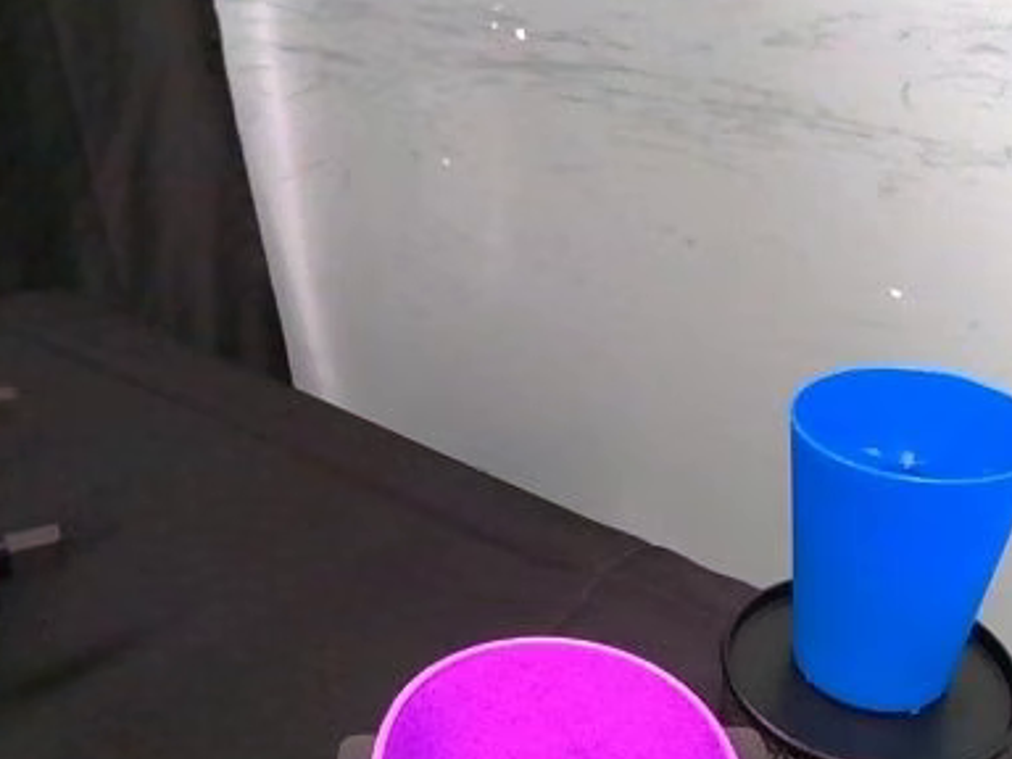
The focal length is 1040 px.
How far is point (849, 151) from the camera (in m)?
0.674
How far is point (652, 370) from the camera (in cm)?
85.6
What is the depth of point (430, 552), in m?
0.523
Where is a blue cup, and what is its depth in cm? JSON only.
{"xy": [873, 422], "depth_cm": 29.9}
